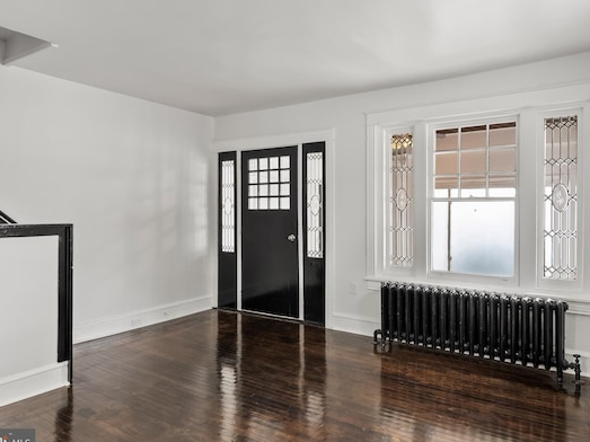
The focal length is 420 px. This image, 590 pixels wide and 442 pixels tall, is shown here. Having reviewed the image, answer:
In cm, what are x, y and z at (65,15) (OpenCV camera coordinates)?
(-157, -142, 298)

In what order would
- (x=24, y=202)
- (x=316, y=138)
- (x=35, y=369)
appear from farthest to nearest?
(x=316, y=138) → (x=24, y=202) → (x=35, y=369)

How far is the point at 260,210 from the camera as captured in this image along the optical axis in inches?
227

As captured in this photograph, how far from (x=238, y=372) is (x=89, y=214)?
2.49m

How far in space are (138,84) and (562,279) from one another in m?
4.61

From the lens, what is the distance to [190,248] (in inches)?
233

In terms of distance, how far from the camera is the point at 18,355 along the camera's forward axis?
3267 mm

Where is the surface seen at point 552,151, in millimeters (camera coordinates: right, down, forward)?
(2344, -632, 3718)

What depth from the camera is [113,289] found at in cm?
497

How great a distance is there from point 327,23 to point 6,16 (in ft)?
7.36

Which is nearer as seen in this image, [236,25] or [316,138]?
[236,25]

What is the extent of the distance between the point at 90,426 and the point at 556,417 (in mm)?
3098

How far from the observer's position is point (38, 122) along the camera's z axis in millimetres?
4350

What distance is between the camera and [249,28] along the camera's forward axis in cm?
311

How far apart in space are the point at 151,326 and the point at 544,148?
4692 millimetres

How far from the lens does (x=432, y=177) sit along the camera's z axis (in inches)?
173

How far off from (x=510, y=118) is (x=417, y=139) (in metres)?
0.90

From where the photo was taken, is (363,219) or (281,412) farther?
(363,219)

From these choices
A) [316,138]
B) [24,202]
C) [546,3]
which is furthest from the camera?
[316,138]

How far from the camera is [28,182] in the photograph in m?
4.28

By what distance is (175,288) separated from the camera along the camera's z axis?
5698mm

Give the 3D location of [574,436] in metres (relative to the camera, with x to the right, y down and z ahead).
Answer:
(1.75, 1.35, 2.58)

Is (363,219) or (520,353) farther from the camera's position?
(363,219)
